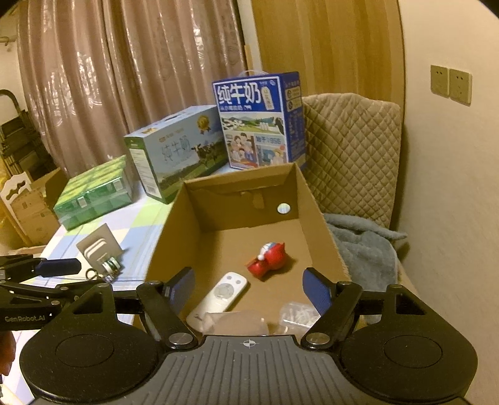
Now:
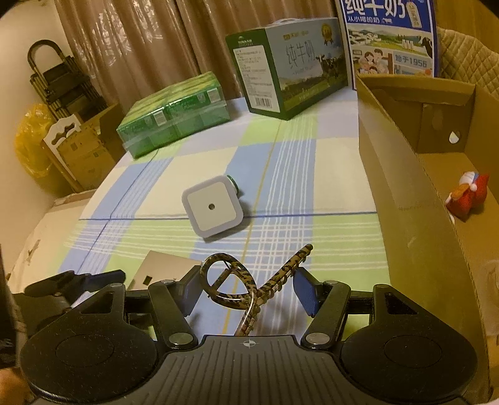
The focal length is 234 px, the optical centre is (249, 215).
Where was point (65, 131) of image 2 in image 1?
[17, 188]
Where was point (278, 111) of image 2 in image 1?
[160, 197]
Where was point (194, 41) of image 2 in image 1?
[126, 111]
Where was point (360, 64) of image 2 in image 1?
[232, 146]
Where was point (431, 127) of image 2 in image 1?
[254, 207]
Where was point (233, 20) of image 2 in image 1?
[160, 90]
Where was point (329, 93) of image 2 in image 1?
[207, 174]
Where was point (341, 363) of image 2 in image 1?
on the gripper
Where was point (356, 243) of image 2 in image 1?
hidden
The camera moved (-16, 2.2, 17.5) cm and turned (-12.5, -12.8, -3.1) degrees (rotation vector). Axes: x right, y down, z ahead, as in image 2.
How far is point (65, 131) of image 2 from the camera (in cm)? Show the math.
Same point in image 1: (17, 188)
Lens distortion: too large to triangulate
Depth ≈ 107.6 cm
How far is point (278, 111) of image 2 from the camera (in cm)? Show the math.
Same point in image 1: (160, 197)
Lens distortion: too large to triangulate
Depth ≈ 44.6 cm
